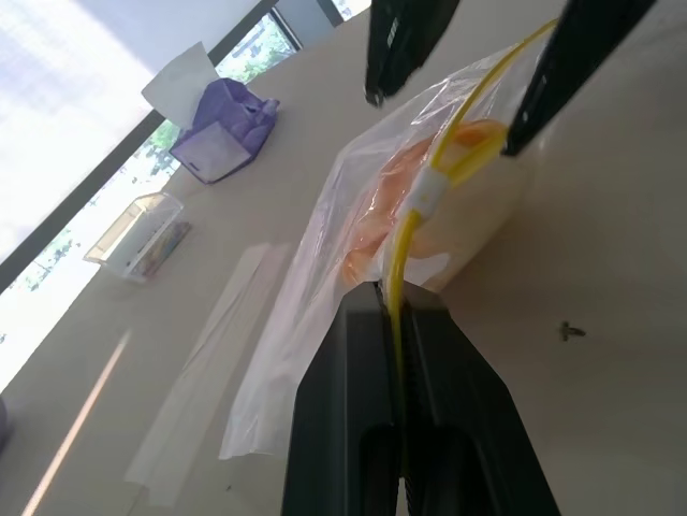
The spot at pixel (276, 67) is how far from the camera? 766 mm
Depth estimate for the spot at pixel (219, 313), please. 304 mm
From the camera's viewpoint, is the spot at pixel (546, 345) closer in than the spot at pixel (93, 499)? Return a boolean. True
What's the depth to the spot at pixel (440, 18)? 99 mm
Tell me the distance from the viewpoint to the spot at pixel (377, 67). 97 mm
What's the camera's distance to the spot at pixel (34, 22)? 713 mm
how far is the spot at pixel (377, 67) from the spot at pixel (276, 67) in real life 748 mm
